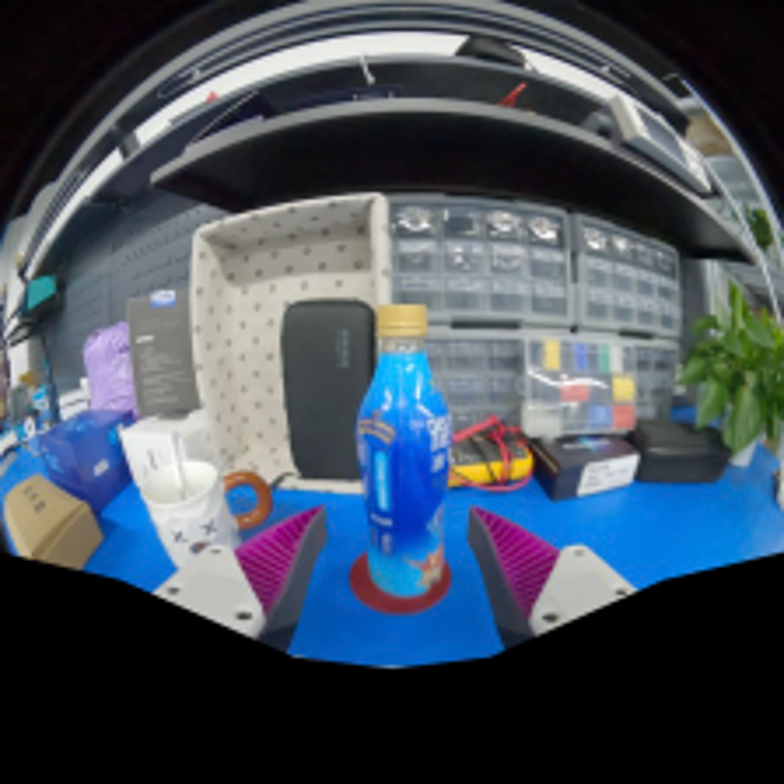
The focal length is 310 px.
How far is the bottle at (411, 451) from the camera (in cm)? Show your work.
Actual span: about 5.3 cm
Edges: (358, 451), (446, 451)
Span in pixels = 446 - 358 = 88 px
Distance from the camera = focal length * actual span / span in pixels = 310 * 5.3 / 88 = 18.7 cm
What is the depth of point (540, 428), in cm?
37.2
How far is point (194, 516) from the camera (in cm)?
18.9
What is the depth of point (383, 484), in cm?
17.8
